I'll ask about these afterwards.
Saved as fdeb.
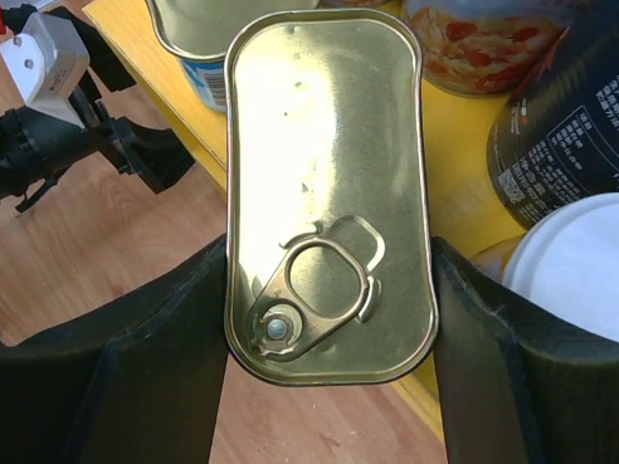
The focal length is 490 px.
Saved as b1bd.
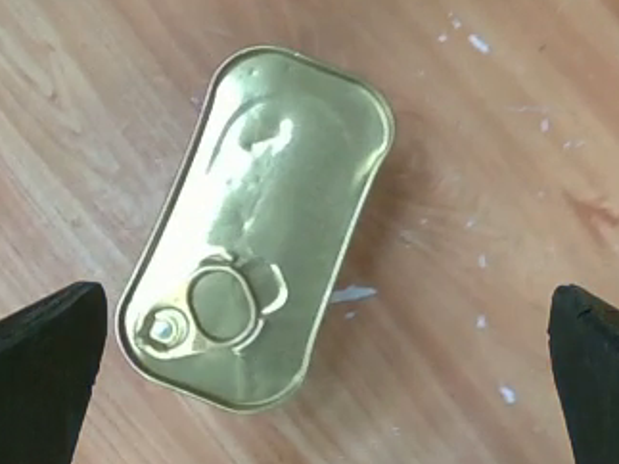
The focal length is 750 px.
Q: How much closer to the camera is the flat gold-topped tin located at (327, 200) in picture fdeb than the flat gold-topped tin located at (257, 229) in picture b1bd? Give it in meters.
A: 0.09 m
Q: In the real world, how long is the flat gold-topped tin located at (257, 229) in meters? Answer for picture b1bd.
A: 0.10 m
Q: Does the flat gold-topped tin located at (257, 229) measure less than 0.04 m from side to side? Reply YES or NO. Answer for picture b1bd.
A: NO
